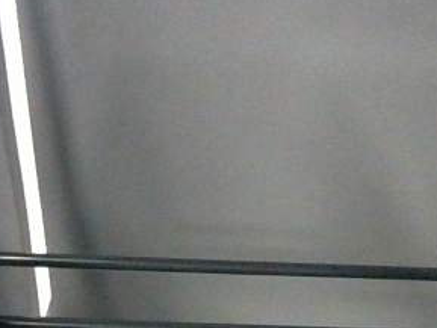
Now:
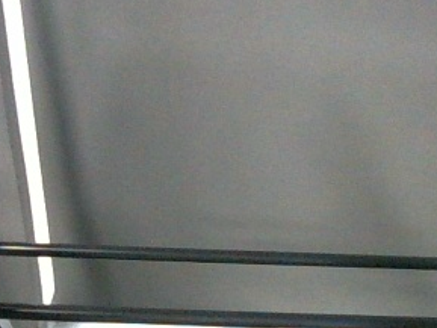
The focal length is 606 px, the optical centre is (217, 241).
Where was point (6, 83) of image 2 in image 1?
[1, 90]
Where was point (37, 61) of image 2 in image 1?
[32, 67]
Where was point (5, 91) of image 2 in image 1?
[0, 98]
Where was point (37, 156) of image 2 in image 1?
[32, 163]
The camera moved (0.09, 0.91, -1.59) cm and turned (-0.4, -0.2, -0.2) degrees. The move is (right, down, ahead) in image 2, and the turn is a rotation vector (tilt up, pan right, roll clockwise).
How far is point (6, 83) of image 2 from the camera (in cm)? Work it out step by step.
Same point in image 1: (1, 90)
Lens distortion: small
Corrected for the turn = (1, 90) rotated by (0.4, 0.2, 0.2) degrees = (4, 85)
Shift in x = 4 − 6 = -2 px, too small to triangulate
Estimated depth ≈ 115.8 cm
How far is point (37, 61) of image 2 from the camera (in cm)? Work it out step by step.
Same point in image 1: (32, 67)
Lens distortion: small
Corrected for the turn = (32, 67) rotated by (0.4, 0.2, 0.2) degrees = (35, 62)
Shift in x = 35 − 37 = -2 px, too small to triangulate
Estimated depth ≈ 117.9 cm
